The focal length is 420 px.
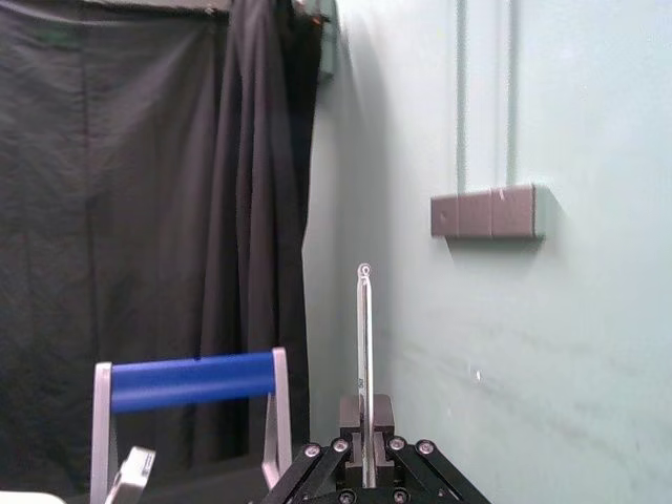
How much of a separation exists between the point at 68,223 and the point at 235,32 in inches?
29.85

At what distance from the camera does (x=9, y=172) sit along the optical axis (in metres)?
1.212

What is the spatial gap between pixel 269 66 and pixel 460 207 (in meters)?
0.635

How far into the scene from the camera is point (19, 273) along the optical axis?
1.223 m

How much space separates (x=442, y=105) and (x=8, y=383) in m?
1.450

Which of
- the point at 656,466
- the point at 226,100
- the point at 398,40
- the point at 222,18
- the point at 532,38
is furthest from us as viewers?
the point at 222,18

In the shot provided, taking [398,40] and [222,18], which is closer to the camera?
[398,40]

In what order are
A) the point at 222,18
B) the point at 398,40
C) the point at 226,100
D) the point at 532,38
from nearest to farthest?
the point at 532,38
the point at 398,40
the point at 226,100
the point at 222,18

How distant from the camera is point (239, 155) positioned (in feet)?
3.688

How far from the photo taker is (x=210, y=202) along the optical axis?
1265 mm

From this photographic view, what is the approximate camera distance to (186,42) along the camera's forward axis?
127.8cm

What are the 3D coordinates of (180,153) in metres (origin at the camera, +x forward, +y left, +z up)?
(1.285, 0.500, 0.328)

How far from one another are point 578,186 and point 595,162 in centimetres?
4.4

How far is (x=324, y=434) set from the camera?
1.561 m

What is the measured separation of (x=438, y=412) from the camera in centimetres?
97.5

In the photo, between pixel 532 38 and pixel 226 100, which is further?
pixel 226 100

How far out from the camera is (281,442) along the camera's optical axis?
71.4 cm

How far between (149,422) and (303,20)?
4.152 feet

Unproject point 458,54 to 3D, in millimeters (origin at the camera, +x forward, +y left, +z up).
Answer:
(877, -252, 438)

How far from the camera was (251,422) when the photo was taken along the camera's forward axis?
1.100 m

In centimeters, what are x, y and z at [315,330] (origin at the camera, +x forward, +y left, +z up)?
(160.5, 9.5, -27.7)

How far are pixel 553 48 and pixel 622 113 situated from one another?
17.4 centimetres

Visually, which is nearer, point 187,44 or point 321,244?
point 187,44
